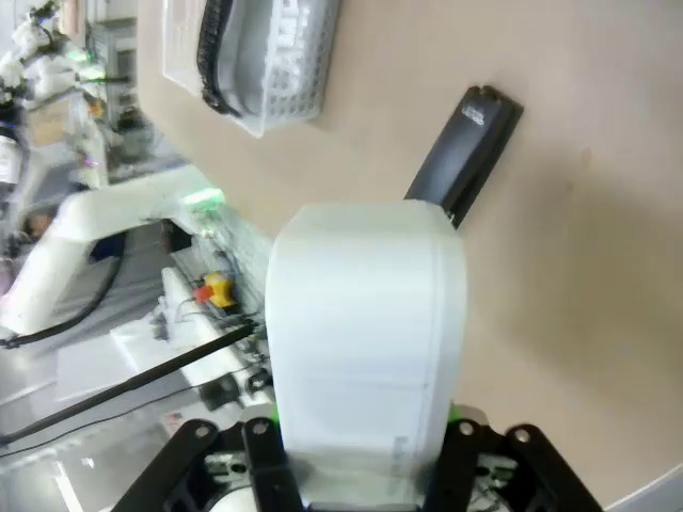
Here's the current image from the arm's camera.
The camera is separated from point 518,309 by 28 centimeters.
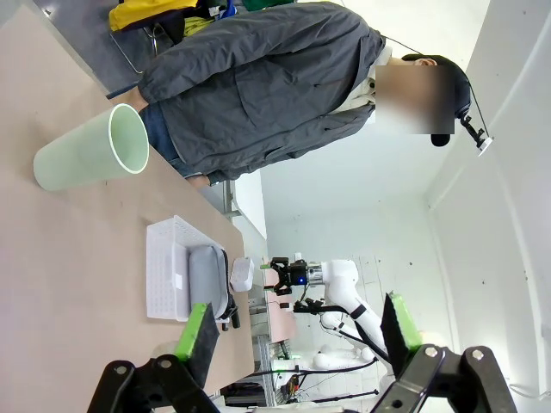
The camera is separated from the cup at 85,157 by 30 centimeters.
